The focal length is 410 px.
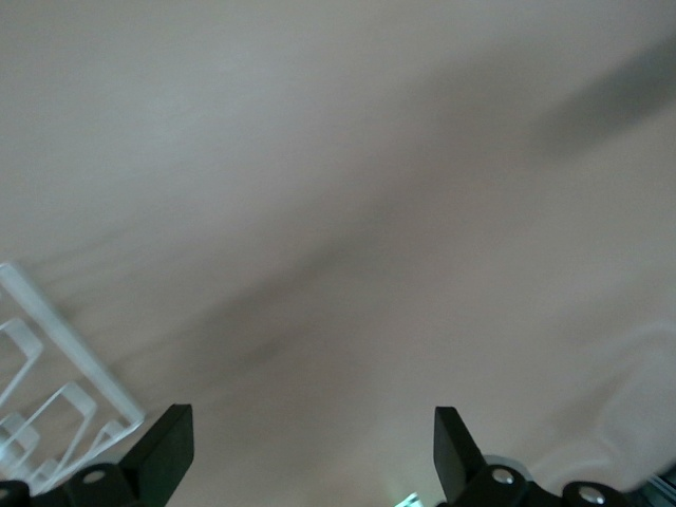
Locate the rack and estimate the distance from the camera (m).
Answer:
[48, 396], 0.446 m

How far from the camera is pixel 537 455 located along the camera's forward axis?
656 millimetres

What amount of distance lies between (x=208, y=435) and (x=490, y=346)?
1.305 feet

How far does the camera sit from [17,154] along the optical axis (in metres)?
0.391

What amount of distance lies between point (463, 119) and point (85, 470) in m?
0.500

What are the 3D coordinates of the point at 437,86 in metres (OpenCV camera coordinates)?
(0.114, -0.203, 0.480)

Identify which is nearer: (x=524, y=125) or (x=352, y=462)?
(x=524, y=125)

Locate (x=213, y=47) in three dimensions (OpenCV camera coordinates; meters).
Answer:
(-0.129, -0.214, 0.412)

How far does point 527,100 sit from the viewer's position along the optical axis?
513mm

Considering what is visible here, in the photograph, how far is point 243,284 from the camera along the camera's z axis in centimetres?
47.4

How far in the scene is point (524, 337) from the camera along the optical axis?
0.595 meters

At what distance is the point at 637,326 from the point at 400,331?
0.411m

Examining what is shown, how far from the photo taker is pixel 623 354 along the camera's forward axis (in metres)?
0.656

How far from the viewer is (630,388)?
2.219 feet

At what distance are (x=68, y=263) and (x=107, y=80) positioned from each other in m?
0.189

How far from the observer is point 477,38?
0.479 metres

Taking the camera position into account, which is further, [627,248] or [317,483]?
[627,248]

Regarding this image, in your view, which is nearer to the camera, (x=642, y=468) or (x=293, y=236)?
(x=293, y=236)
